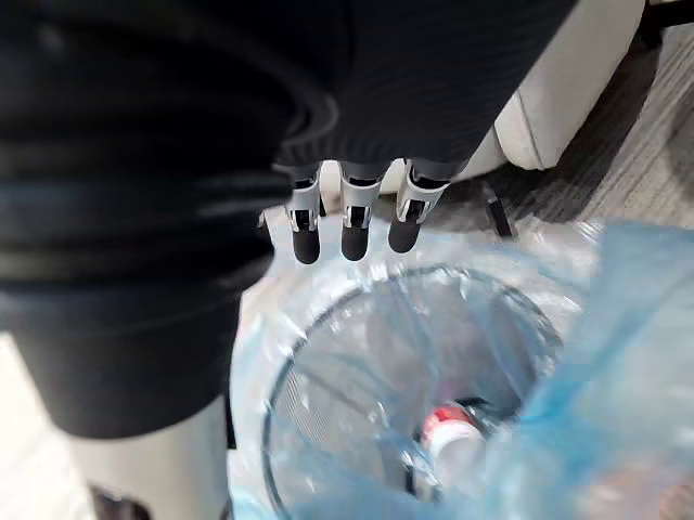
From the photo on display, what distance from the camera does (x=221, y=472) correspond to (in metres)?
0.07

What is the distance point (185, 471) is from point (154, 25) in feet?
0.25

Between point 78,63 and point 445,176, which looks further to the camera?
point 445,176

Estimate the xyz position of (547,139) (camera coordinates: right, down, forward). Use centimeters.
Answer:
(27.2, -17.6, 42.5)

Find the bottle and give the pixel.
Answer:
(446, 430)

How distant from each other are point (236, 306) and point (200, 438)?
29mm

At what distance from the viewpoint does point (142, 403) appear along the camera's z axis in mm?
55

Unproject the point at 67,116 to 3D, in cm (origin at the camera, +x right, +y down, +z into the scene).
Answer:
(-3.3, -1.9, 3.9)

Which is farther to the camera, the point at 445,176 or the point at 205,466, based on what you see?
the point at 445,176

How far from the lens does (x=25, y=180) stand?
0.04 meters

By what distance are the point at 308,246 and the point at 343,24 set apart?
130 mm

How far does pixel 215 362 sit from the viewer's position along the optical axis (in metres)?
0.06

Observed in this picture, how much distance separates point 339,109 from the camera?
64 mm

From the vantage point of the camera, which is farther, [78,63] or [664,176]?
[664,176]

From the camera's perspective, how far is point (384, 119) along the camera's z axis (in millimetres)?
66

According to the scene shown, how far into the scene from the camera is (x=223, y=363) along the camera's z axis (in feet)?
0.21

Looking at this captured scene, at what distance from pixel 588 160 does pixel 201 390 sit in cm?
71.1

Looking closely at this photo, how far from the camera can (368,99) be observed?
0.06m
